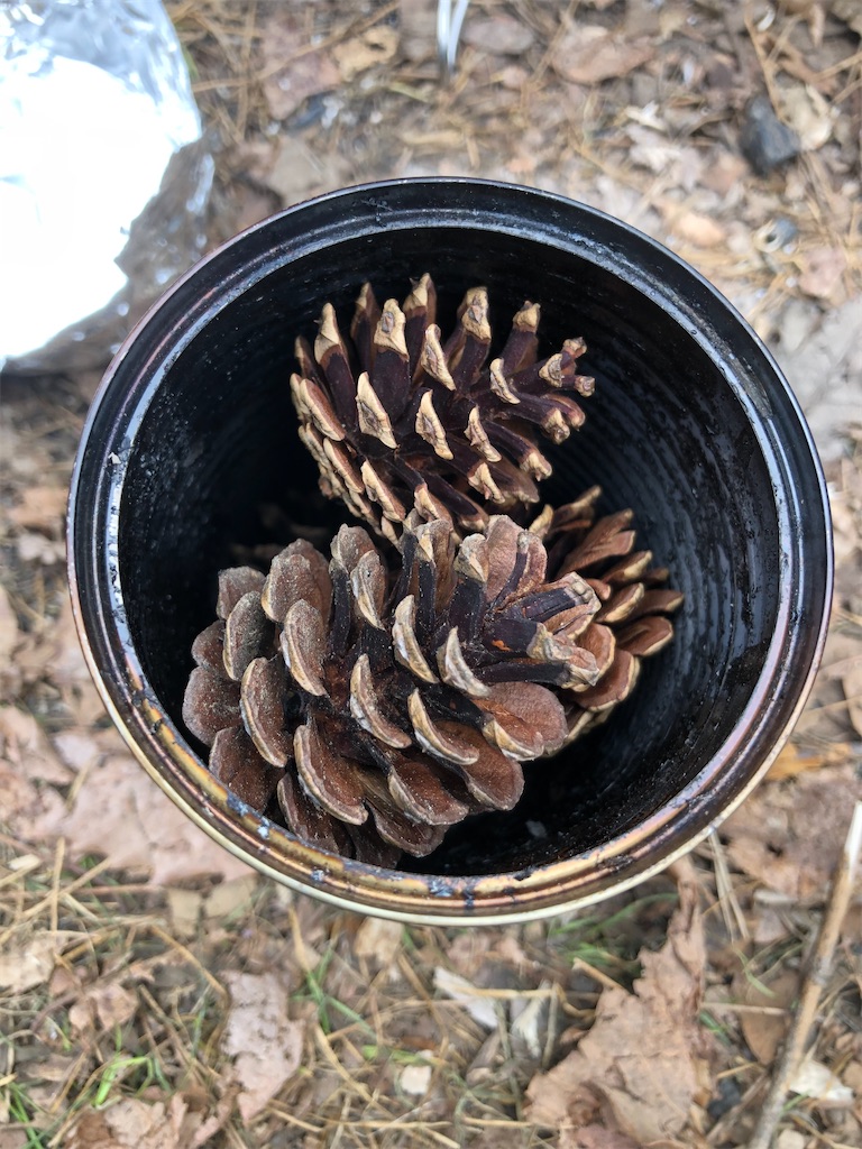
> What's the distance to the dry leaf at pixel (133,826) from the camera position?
Maybe 35.6 cm.
